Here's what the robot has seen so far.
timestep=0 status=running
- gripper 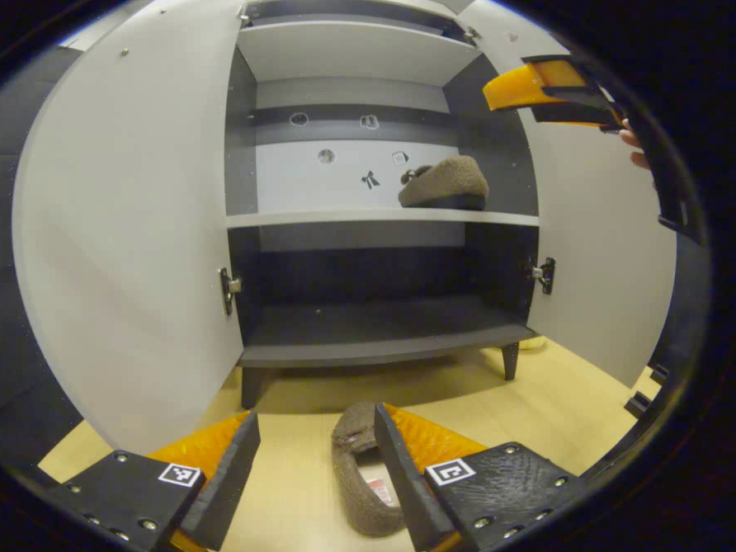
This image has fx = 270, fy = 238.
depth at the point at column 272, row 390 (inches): 13.2
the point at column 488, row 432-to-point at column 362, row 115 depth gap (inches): 10.2
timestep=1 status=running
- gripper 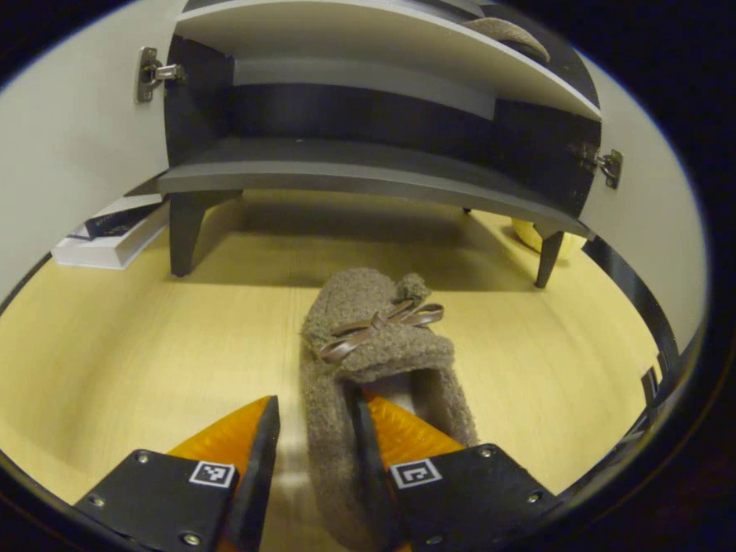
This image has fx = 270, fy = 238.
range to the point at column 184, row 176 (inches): 5.3
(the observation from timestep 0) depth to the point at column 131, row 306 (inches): 4.3
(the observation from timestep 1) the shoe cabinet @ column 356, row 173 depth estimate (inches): 6.6
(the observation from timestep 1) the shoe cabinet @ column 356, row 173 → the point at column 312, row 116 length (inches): 7.8
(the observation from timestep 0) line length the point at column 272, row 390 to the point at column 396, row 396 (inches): 7.2
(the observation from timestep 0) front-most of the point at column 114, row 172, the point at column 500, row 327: point at column 114, row 172
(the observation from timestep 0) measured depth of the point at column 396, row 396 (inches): 14.0
